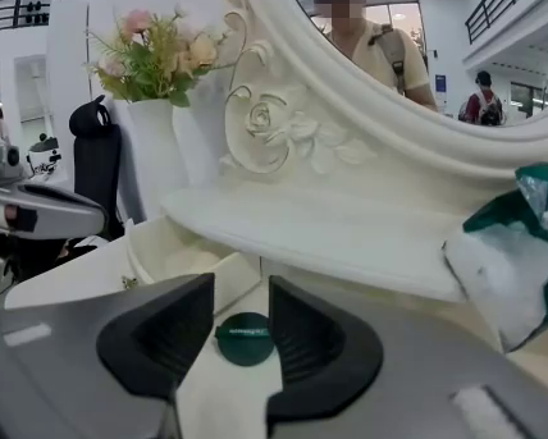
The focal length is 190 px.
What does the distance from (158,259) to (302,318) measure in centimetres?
24.0

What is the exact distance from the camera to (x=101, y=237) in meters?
0.761

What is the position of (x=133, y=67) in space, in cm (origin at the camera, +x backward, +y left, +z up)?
(-15.9, 17.8, 19.3)

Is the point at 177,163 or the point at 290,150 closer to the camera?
the point at 290,150

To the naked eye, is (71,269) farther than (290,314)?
Yes

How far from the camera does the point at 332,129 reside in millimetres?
207

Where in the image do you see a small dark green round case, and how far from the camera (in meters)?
(245,337), 0.167 meters

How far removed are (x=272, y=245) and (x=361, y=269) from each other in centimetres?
7.1

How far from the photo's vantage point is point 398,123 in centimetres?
15.9

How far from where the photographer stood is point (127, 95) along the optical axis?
0.707 ft

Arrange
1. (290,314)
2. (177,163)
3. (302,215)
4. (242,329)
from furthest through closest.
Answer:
(177,163) > (302,215) > (242,329) > (290,314)

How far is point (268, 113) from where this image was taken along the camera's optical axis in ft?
0.703

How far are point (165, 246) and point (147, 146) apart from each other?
15.7 centimetres

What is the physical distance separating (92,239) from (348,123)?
116.5cm

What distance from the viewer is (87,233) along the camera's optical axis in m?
0.124

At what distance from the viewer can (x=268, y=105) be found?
211 millimetres

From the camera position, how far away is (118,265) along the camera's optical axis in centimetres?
24.6

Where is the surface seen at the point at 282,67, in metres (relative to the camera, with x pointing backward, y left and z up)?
(-0.190, -0.016, 0.182)
